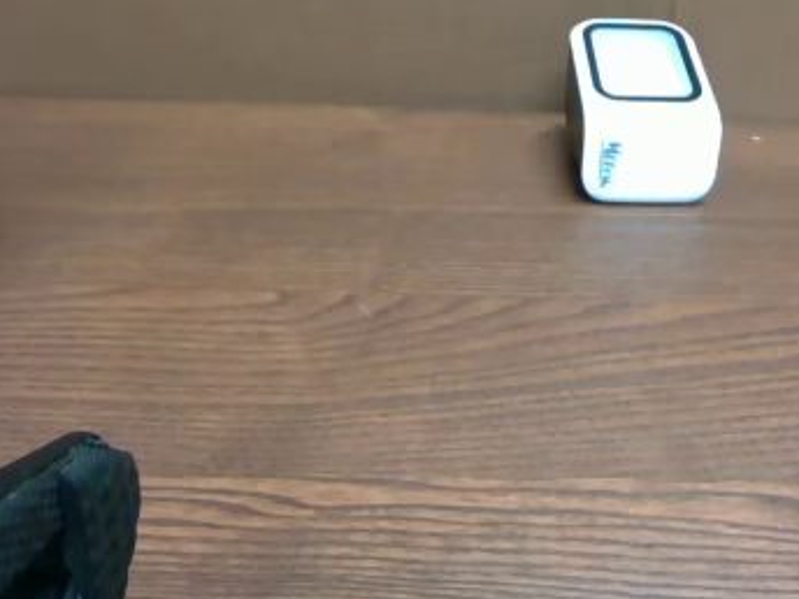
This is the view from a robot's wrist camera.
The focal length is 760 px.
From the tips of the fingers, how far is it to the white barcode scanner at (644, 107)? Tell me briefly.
0.403 metres.
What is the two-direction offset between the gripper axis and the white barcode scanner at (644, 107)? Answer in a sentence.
You'd move 0.099 metres to the right and 0.077 metres down.
